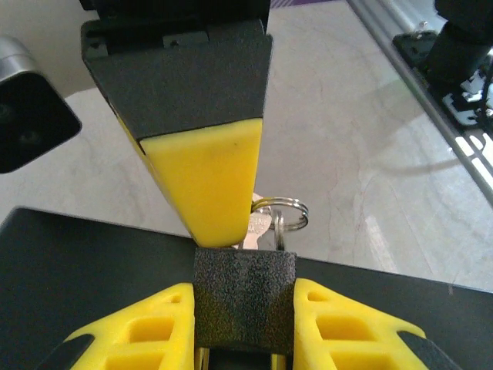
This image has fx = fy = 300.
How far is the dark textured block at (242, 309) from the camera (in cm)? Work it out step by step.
Real size ≈ 2.6 cm
Opposite edges: (240, 349), (246, 249)
Size in pixels = √((246 − 240)² + (349 − 249)²) = 100 px
Depth = focal length × real size / size in pixels = 300 × 2.6 / 100 = 7.8 cm
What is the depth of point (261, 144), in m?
0.37
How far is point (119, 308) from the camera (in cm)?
10.1
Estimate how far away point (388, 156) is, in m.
0.35
